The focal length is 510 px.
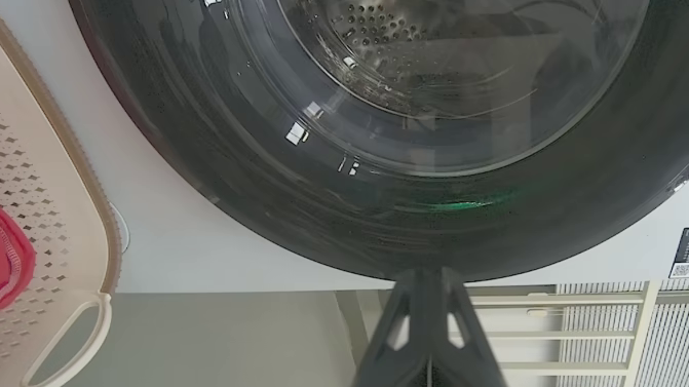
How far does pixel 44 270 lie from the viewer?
0.489m

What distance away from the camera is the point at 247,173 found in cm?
41.1

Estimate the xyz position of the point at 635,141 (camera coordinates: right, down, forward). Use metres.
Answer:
(0.213, -0.038, 0.341)

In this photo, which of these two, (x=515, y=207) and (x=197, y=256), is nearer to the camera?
(x=515, y=207)

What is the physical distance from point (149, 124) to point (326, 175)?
5.33 inches

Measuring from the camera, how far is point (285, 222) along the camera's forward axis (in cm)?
42.3

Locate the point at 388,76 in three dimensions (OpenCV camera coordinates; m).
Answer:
(0.039, -0.098, 0.428)

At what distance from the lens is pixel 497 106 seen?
0.411 meters

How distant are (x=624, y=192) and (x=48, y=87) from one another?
1.536 ft

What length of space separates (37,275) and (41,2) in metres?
0.232

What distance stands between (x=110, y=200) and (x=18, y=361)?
151mm

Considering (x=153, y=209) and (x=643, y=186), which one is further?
(x=153, y=209)

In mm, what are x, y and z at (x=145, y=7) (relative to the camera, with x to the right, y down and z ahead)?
(-129, -122, 357)

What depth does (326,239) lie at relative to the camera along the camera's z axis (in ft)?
1.398

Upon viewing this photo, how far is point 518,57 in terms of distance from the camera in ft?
1.269

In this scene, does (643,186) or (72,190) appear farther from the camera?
(72,190)

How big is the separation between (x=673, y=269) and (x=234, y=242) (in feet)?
1.387

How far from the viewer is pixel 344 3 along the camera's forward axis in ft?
1.338

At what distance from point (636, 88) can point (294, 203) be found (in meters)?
0.273

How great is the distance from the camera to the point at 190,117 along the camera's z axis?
39.2 cm

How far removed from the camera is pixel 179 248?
52.6cm
